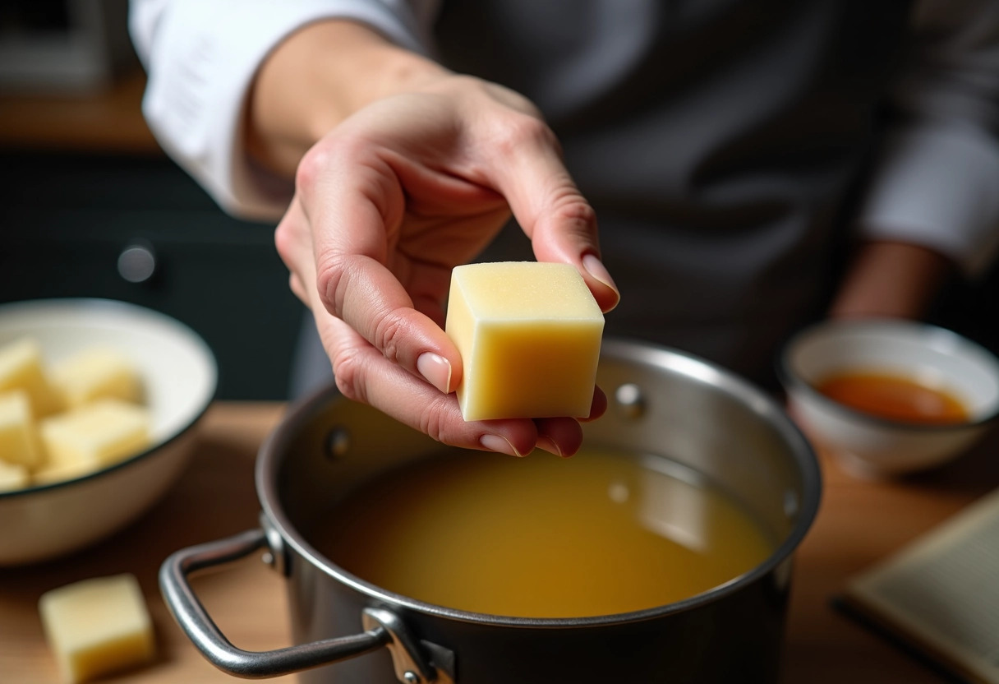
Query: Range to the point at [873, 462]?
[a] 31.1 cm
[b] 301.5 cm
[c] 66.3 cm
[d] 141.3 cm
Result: [c]
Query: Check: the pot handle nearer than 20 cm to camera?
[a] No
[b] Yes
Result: [a]
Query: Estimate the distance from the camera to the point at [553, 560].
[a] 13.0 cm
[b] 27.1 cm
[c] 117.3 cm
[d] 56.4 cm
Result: [d]
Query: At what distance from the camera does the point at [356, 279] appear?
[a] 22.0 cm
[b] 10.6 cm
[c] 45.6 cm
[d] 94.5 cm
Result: [c]
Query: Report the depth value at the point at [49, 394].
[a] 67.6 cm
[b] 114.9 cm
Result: [a]
